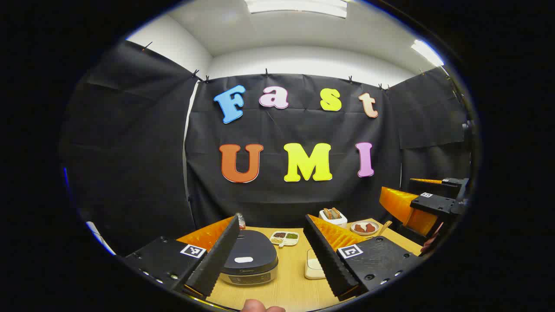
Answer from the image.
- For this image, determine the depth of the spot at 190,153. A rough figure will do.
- Estimated at 89 cm.
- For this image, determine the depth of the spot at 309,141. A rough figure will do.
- Estimated at 95 cm.
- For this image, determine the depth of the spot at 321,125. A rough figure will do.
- Estimated at 95 cm.
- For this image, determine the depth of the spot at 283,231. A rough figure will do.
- Estimated at 72 cm.
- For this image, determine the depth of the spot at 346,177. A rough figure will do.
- Estimated at 89 cm.
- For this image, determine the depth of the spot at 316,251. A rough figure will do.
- Estimated at 9 cm.
